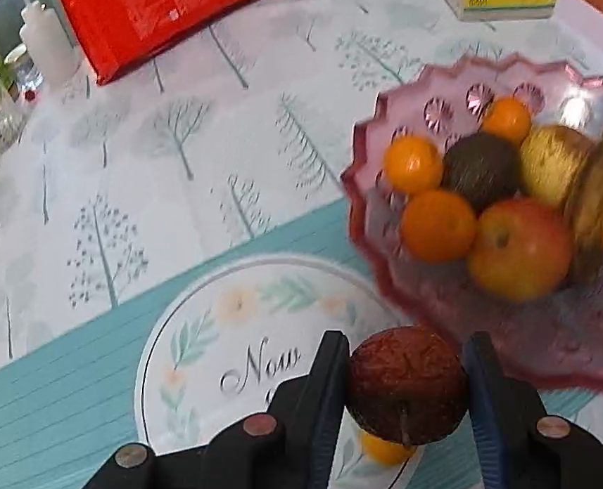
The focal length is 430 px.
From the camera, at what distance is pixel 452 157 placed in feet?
0.900

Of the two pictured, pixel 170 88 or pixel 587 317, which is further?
pixel 170 88

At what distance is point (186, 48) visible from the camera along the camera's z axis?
51.0 cm

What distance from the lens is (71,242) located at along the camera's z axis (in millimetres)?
371

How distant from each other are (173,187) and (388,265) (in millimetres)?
231

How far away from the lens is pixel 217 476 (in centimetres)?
6.9

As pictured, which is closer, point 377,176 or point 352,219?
point 352,219

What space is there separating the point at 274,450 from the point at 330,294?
223 millimetres

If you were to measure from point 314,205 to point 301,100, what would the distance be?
132 millimetres

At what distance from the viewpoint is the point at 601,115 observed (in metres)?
0.284

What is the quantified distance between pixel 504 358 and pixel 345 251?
0.486 ft

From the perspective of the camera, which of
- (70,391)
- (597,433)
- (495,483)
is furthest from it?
(70,391)

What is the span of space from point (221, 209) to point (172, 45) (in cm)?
30.6

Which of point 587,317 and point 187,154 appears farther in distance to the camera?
point 187,154

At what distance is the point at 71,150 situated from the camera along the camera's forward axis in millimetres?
444

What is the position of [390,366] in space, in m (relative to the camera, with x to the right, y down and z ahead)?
(0.021, 0.030, 0.101)

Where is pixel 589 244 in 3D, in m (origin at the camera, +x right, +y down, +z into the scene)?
(0.182, 0.001, 0.232)

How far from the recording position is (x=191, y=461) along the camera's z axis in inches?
3.13

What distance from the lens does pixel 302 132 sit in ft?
1.269

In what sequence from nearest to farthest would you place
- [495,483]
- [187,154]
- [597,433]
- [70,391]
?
[495,483], [597,433], [70,391], [187,154]

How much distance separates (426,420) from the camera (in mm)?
97

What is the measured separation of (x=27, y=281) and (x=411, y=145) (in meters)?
0.364

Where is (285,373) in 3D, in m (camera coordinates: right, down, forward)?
(-0.013, 0.084, 0.277)
